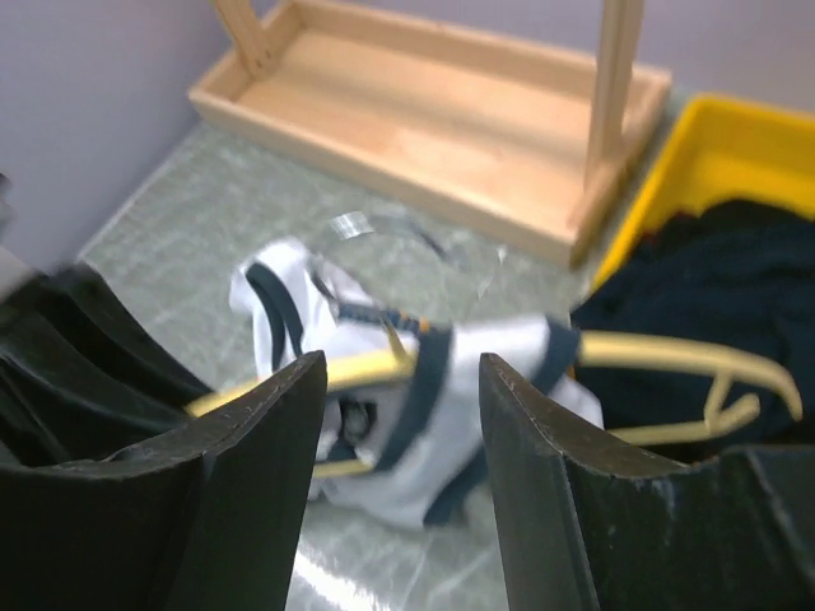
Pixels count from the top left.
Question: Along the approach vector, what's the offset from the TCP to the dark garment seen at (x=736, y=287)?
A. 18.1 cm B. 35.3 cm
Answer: A.

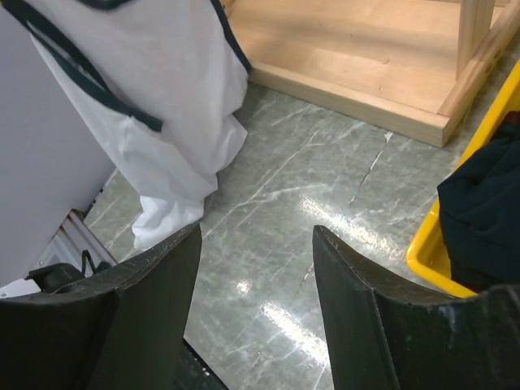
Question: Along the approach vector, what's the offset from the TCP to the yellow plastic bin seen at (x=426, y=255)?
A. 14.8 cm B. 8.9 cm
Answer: B.

